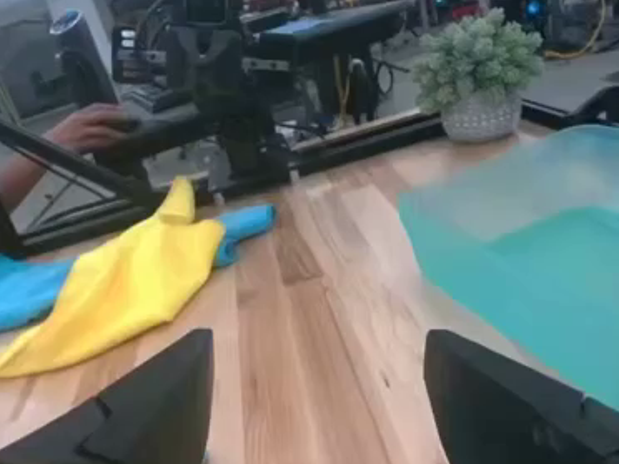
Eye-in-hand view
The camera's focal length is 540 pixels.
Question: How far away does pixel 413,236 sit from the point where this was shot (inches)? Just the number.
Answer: 16.8

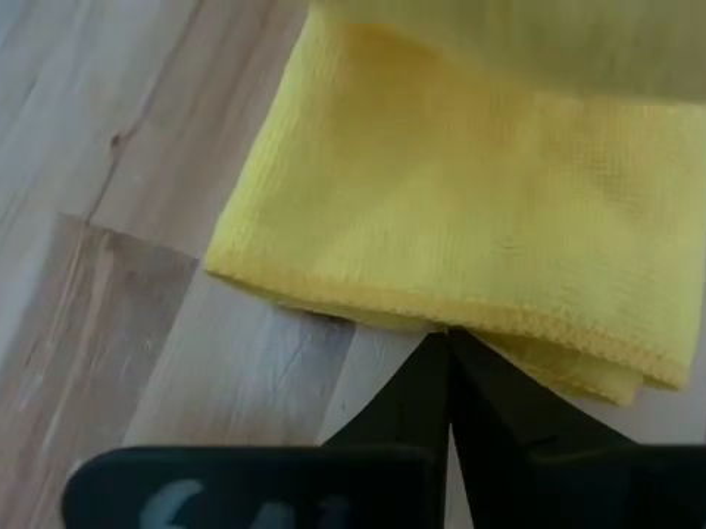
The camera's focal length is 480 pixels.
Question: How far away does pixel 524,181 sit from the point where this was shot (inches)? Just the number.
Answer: 4.3

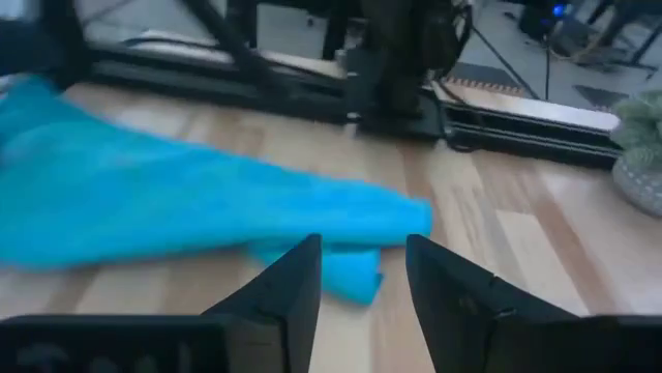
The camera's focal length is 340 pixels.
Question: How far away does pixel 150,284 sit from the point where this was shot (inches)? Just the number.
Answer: 8.4

